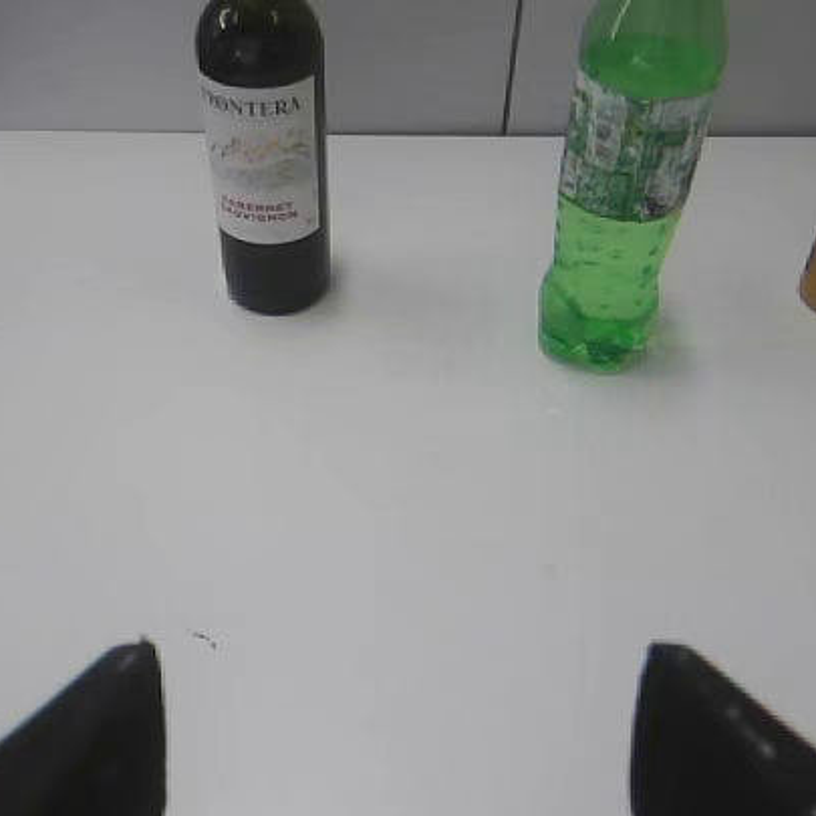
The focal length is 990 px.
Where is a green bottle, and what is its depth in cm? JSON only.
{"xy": [649, 71], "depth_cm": 40.1}
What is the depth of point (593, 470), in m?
0.470
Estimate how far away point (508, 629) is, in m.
0.407
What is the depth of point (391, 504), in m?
0.453
